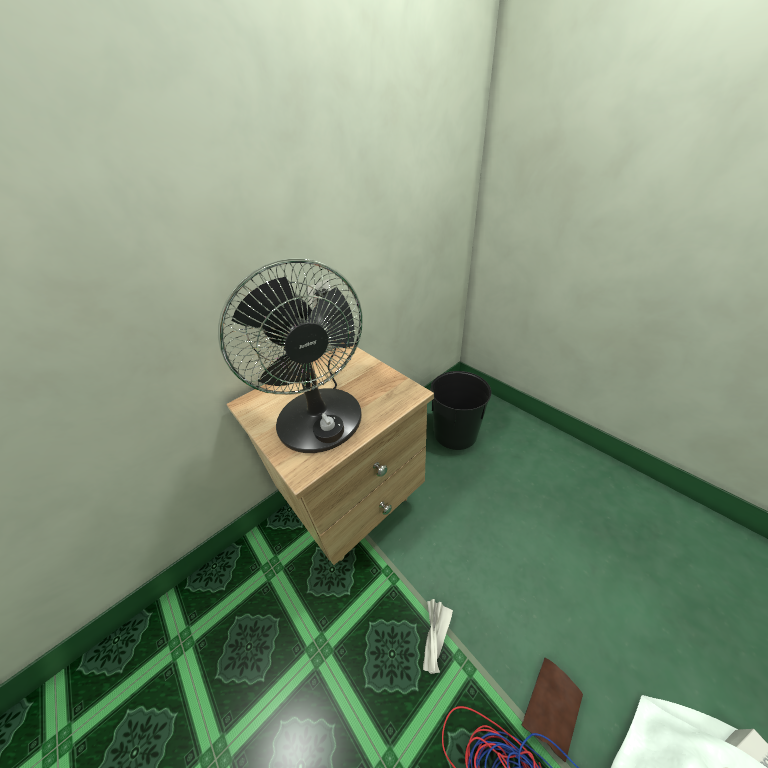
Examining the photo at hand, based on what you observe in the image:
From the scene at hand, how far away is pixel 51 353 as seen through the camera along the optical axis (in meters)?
0.57

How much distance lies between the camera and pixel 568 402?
130.9 cm

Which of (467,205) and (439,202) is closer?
(439,202)

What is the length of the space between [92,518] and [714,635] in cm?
164.1

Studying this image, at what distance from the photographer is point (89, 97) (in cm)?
47.3

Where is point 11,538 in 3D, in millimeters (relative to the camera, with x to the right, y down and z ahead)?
(-795, 330, 658)

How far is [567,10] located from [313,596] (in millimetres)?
1764

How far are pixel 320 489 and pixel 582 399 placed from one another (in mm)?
1120

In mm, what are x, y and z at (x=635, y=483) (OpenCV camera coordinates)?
(960, 380, 1177)

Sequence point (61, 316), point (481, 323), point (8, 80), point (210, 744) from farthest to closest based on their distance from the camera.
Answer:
point (481, 323), point (210, 744), point (61, 316), point (8, 80)

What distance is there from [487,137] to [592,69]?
12.56 inches

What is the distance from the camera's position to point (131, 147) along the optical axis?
1.722 feet

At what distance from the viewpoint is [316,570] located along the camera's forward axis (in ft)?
3.35

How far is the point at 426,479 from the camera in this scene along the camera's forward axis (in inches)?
49.31

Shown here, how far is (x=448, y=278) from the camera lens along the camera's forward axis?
128.2 centimetres

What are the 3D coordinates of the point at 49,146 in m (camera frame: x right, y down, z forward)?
(-0.508, -0.361, 0.468)

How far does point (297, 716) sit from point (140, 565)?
1.948 ft

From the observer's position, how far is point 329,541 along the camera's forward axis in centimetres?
81.7

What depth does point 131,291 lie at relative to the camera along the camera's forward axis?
61.0cm

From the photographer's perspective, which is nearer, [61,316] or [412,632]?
[61,316]

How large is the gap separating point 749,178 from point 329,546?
1336 mm

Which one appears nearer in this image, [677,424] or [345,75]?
[345,75]

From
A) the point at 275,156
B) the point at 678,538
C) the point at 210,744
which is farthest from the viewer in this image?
the point at 678,538
